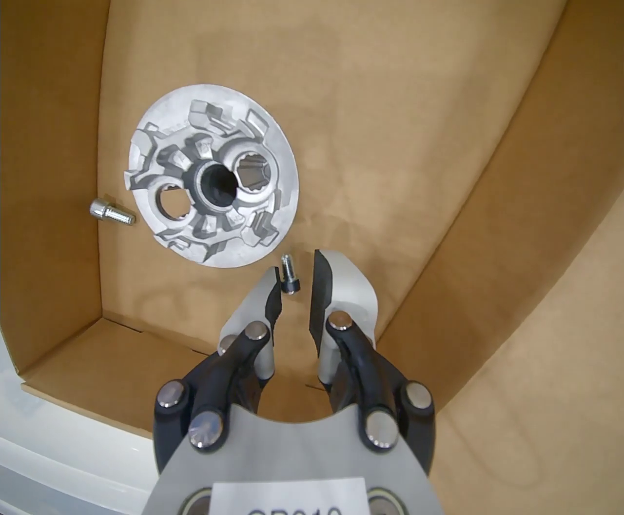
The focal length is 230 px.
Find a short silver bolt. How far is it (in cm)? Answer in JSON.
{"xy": [112, 212], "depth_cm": 13.5}
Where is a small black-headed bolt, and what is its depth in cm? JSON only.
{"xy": [290, 276], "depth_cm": 11.9}
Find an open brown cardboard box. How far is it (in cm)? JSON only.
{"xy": [390, 122], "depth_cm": 11.5}
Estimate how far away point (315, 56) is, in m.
0.106
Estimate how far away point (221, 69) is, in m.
0.110
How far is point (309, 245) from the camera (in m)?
0.144
